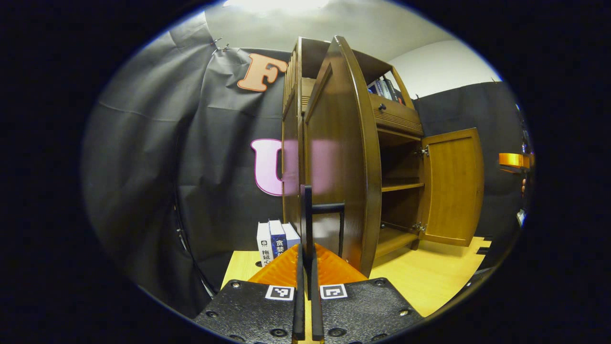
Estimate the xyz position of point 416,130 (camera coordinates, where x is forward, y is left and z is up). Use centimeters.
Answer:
(47.1, -45.1, 20.3)

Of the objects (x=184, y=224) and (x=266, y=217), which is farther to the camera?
(x=266, y=217)

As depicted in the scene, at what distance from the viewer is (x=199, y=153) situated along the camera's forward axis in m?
0.44

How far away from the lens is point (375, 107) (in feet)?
1.36

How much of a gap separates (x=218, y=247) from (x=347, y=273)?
626mm

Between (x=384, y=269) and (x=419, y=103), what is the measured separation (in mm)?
1575

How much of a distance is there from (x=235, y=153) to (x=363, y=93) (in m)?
0.56

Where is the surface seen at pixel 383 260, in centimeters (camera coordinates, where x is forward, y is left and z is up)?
(50.1, -34.1, -42.5)

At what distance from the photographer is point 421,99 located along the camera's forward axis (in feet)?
3.38

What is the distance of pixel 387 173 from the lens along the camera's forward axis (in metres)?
0.75

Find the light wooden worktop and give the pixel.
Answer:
(429, 276)

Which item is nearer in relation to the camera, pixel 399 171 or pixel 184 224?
pixel 184 224

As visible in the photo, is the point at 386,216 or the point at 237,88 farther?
the point at 386,216

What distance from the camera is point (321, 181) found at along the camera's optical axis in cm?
24.2

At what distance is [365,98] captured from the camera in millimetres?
116

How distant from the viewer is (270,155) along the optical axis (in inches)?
25.19

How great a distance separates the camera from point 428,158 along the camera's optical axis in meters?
0.47

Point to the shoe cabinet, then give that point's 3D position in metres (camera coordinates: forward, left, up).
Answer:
(398, 143), at (0.587, -0.425, 0.162)

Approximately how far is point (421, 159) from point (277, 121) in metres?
0.68
